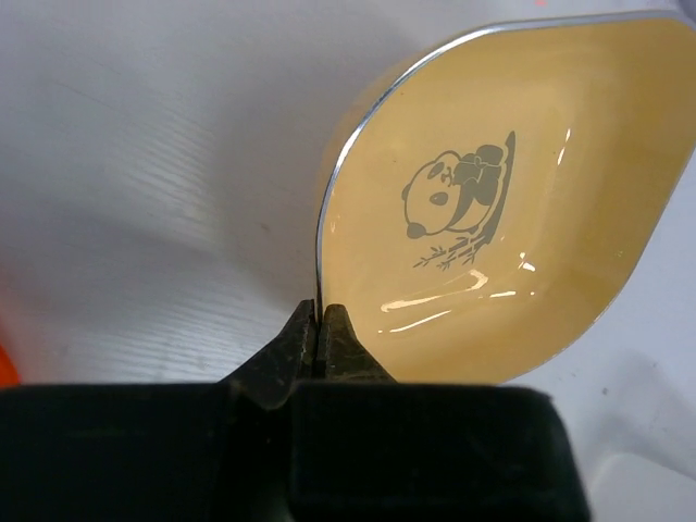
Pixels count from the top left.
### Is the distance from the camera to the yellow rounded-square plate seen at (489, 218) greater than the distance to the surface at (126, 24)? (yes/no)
Yes.

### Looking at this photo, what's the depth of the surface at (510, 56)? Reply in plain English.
The depth is 5.5 inches.

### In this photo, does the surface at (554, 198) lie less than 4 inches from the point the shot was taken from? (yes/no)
No.

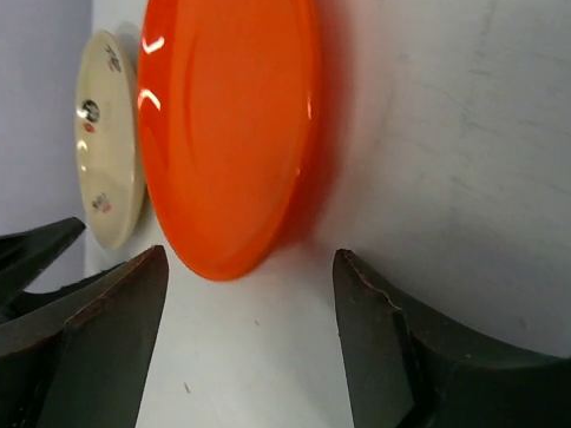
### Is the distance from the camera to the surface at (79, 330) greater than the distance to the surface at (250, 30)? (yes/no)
No.

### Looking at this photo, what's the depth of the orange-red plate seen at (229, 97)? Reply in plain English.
The depth is 7.4 inches.

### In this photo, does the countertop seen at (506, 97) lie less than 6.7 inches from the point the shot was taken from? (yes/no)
Yes.

